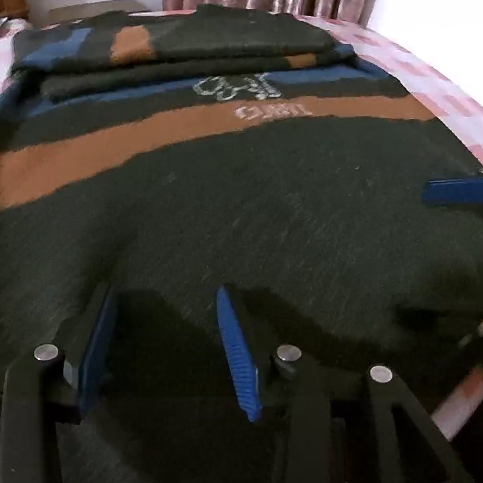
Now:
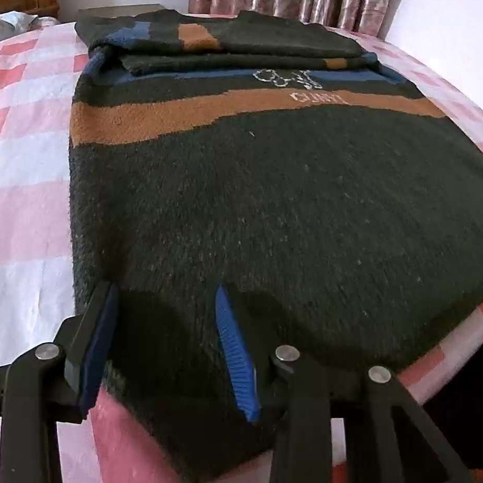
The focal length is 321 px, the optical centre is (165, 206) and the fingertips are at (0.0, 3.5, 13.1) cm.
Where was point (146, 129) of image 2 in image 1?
[46, 180]
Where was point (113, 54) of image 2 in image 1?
[31, 80]
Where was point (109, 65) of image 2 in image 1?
[26, 93]
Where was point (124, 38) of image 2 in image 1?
[42, 58]
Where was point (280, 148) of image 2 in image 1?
[203, 196]
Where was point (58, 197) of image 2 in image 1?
out of view
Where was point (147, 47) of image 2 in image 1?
[68, 66]
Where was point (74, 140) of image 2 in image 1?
out of view
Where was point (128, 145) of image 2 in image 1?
[21, 206]
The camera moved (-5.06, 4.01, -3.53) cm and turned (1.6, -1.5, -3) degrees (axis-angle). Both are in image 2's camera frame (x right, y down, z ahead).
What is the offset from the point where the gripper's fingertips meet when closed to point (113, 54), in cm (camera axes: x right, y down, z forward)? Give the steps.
In image 1: (31, 80)
Lens distortion: too large to triangulate
Depth ≈ 29.1 cm
Right of the camera ≈ -5.1 cm
Down from the camera ≈ -15.1 cm
From the fingertips = (right, down, depth) - fingertips = (-5.1, -15.1, 29.1) - (0.0, 3.5, 13.1) = (-5.1, -18.6, 16.0) cm
Between the fingers? no
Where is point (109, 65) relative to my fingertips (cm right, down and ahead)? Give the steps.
In image 1: (26, 93)
Lens distortion: too large to triangulate
Depth ≈ 28.4 cm
Right of the camera ≈ -5.4 cm
Down from the camera ≈ -13.6 cm
From the fingertips = (right, down, depth) - fingertips = (-5.4, -13.6, 28.4) - (0.0, 3.5, 13.1) = (-5.4, -17.1, 15.3) cm
Between the fingers? no
